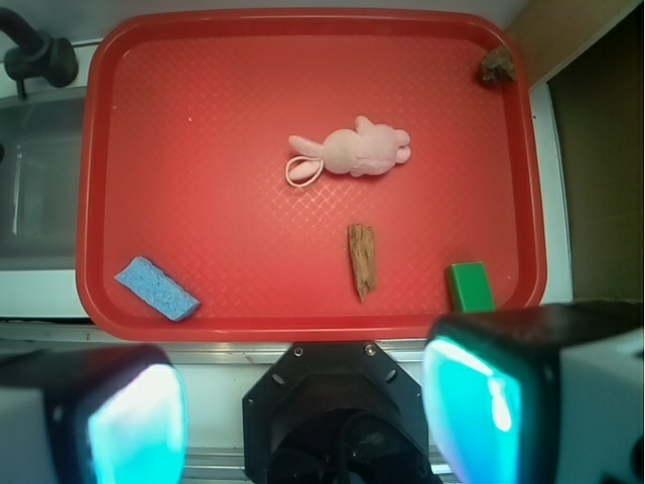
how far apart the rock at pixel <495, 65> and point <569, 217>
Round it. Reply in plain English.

As the crow flies, the rock at pixel <495, 65> to point <569, 217> is 16 cm.

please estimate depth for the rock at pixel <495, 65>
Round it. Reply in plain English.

The rock at pixel <495, 65> appears at a camera distance of 29 cm.

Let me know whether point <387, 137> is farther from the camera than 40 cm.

No

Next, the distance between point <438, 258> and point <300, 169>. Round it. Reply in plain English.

The direct distance between point <438, 258> and point <300, 169> works out to 15 cm.

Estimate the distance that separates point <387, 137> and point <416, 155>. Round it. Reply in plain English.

The distance separating point <387, 137> and point <416, 155> is roughly 5 cm.

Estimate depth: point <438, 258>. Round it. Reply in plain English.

The picture puts point <438, 258> at a depth of 30 cm.

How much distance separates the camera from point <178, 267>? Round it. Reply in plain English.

The camera sees point <178, 267> at a depth of 29 cm.

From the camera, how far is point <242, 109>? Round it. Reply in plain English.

The distance from the camera to point <242, 109> is 31 cm.

